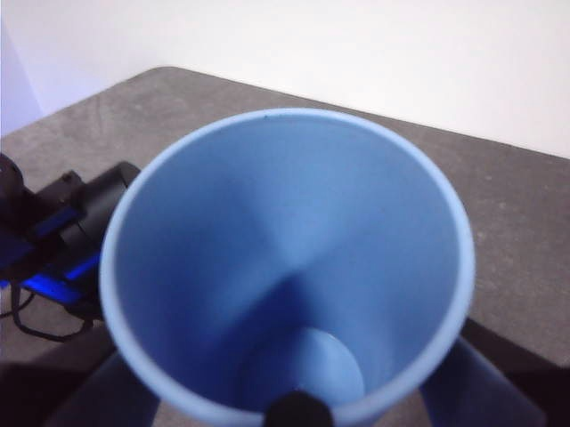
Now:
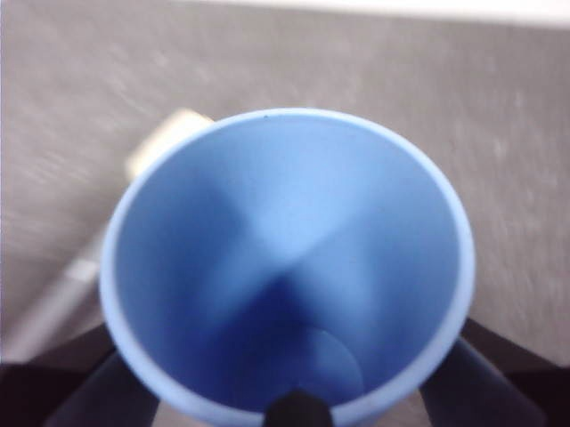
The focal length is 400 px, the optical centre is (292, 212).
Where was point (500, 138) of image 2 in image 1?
[484, 232]
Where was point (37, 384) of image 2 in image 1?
on the gripper
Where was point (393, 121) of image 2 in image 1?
hidden
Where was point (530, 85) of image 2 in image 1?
[513, 201]
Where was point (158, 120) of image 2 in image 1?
hidden
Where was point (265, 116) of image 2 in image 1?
moved
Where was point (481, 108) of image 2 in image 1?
[477, 211]
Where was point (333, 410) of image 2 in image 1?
on the gripper
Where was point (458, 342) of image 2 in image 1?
on the gripper
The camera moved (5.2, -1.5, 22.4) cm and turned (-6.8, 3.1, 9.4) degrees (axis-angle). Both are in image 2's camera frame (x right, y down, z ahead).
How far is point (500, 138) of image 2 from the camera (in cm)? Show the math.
In image 1: (484, 232)
Lens distortion: small
Corrected for the turn = (484, 232) rotated by (6.8, -3.1, -9.4) degrees = (456, 155)
Disparity in x = 456 − 500 = -44 px
Pixels from centre = 456 − 292 = 164 px
Depth = (focal length × move right − pixels from centre × move ahead) ÷ disparity = (400 × 5.2 − 164 × 22.4) ÷ (-44) = (2080 − 3673.6) ÷ (-44) = -1593.6 ÷ (-44) = 36.2 cm
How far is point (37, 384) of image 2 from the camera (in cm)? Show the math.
In image 1: it moves with the camera, so can't triangulate
Depth by eye ≈ 6.2 cm
